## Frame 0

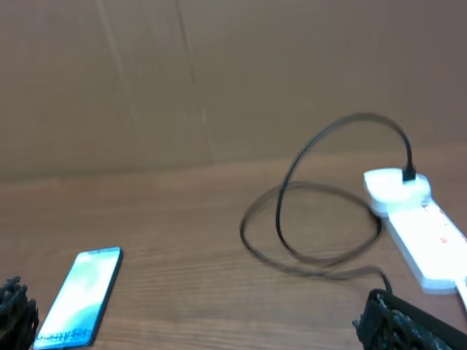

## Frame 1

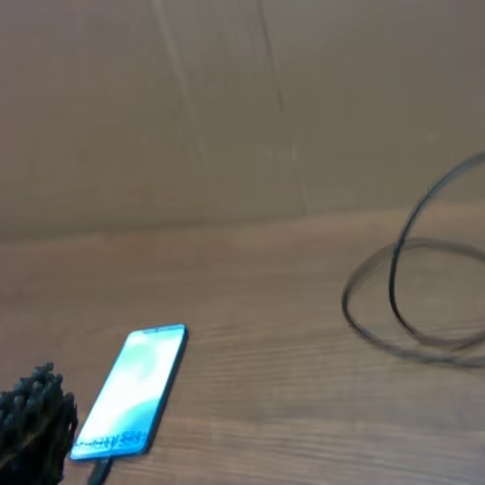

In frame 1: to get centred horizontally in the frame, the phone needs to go right.
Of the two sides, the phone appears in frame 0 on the left.
